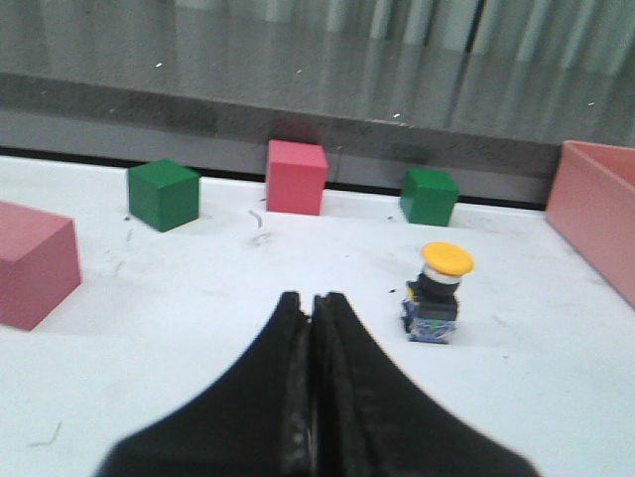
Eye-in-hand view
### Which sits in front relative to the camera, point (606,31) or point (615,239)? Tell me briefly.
It looks like point (615,239) is nearer.

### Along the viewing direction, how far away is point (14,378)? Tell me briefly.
29.3 cm, roughly.

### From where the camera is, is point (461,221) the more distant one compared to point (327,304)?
yes

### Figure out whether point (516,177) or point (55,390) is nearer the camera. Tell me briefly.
Going with point (55,390).

